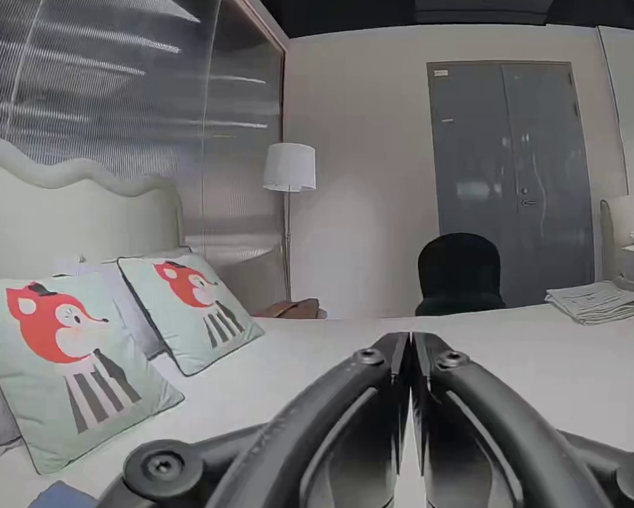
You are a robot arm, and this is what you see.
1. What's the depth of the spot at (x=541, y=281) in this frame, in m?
Approximately 2.476 metres.
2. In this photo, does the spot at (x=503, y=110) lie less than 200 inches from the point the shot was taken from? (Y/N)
Y.
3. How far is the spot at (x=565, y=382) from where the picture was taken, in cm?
Approximately 56.4 centimetres.
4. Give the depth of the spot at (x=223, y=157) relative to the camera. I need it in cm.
Approximately 212.4 centimetres.
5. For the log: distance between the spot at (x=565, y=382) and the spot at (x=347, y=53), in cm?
Approximately 307.4 centimetres.
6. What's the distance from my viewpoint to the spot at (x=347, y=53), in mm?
Approximately 2749 millimetres.
